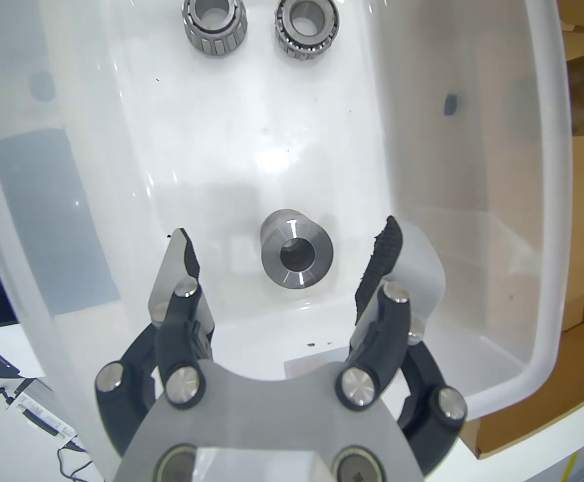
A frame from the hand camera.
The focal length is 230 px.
distance camera the point at (218, 94)

5.5 inches from the camera.

Is the point at (85, 52) or is the point at (525, 289) the farther one from the camera?

The point at (85, 52) is more distant.

camera to the point at (290, 106) distance pls

5.8 inches, roughly.

The point at (322, 104) closer than 3 inches to the lens? Return a boolean.

False

